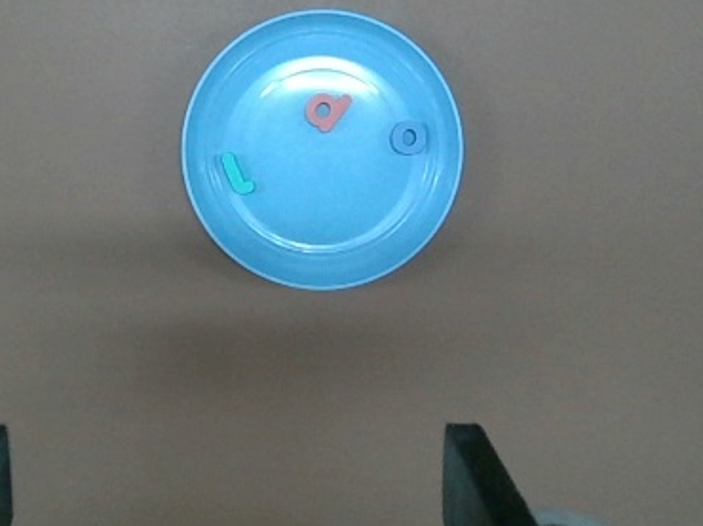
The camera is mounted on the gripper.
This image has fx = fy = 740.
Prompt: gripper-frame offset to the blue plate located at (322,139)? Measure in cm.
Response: That's 4.3 centimetres to the right, 4.6 centimetres up and 38.0 centimetres forward.

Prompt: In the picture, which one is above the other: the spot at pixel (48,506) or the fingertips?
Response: In the picture, the fingertips are above the spot at pixel (48,506).

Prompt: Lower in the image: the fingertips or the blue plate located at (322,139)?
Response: The fingertips are lower in the image.

